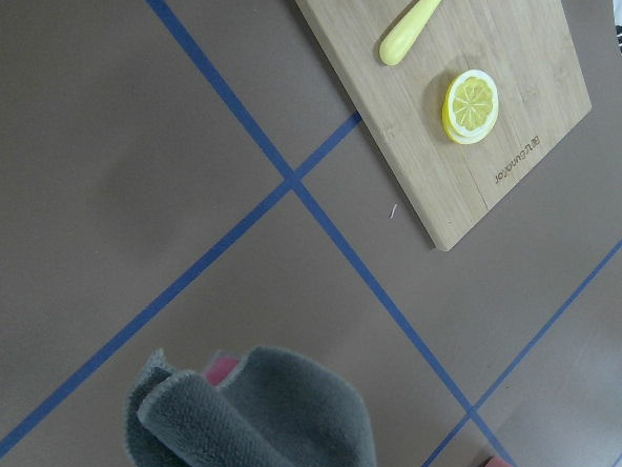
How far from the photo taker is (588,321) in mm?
668

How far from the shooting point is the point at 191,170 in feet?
1.223

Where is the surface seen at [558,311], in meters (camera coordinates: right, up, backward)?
(0.322, -0.102, -0.630)

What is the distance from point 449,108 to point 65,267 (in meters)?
0.330

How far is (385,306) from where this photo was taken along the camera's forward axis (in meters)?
0.495

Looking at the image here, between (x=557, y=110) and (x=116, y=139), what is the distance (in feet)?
1.425

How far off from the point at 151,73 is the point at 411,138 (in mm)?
222

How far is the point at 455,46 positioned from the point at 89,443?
1.485 feet

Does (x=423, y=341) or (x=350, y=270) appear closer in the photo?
(x=350, y=270)

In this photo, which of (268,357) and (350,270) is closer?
(268,357)

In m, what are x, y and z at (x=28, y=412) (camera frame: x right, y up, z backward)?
(-0.210, -0.133, -0.364)

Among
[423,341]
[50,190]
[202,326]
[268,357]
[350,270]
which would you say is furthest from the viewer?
[423,341]

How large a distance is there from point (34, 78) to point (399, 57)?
0.267 m

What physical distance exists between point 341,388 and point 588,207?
1.622 feet

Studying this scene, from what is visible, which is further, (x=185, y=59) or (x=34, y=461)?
(x=34, y=461)

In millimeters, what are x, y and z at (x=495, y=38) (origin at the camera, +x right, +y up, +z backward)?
(170, 180, -449)

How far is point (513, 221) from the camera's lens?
54.7 centimetres

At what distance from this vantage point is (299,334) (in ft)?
1.497

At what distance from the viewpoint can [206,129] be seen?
0.370m

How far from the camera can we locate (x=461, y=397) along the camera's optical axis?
1.922 ft

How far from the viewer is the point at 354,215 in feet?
1.473

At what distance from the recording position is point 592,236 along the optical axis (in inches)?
24.41

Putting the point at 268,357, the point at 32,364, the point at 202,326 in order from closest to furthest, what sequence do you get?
the point at 268,357, the point at 32,364, the point at 202,326
